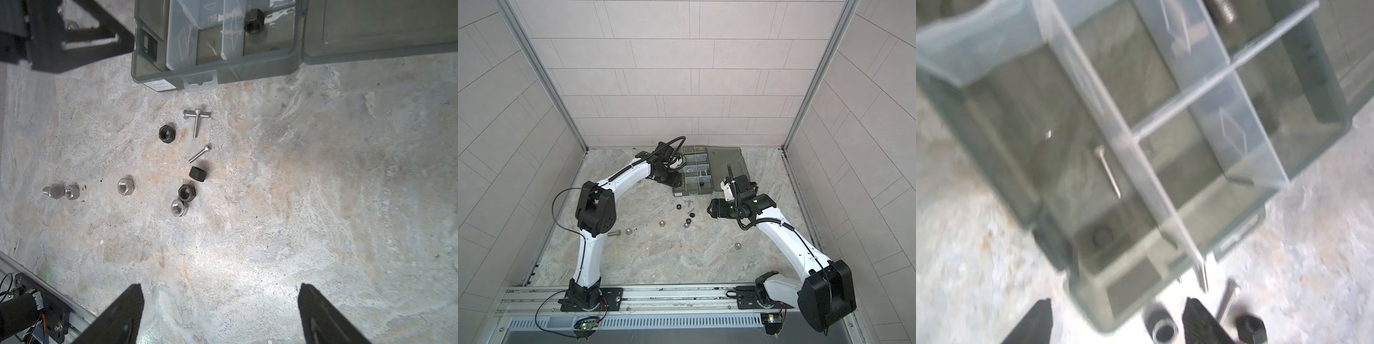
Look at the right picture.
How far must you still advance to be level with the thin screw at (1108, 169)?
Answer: About 8.3 cm.
